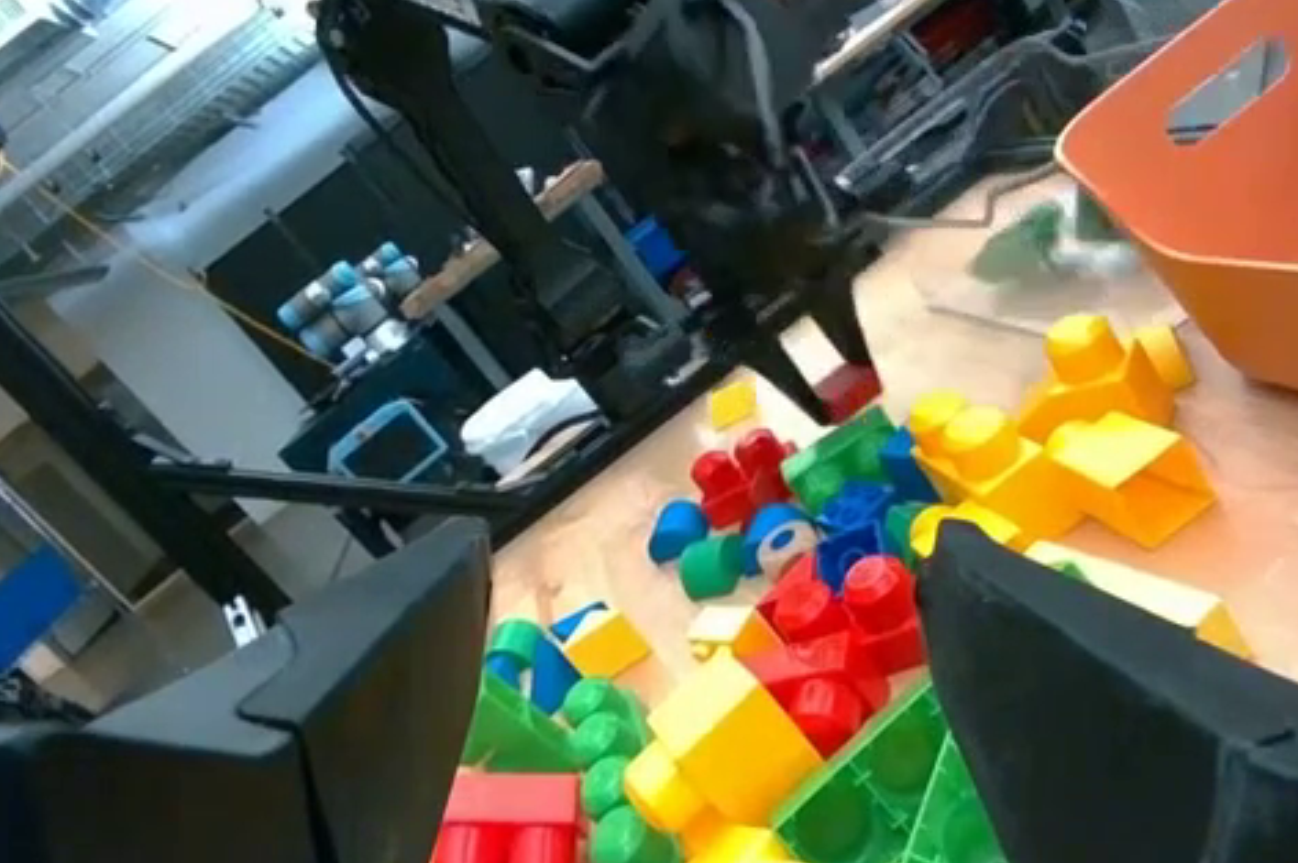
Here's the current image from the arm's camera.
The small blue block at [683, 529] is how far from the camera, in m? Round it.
I'd estimate 0.55 metres.
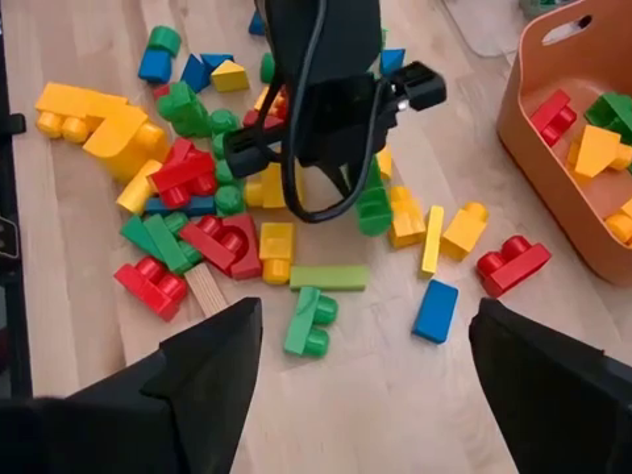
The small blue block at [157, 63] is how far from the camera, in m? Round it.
I'd estimate 0.51 metres.
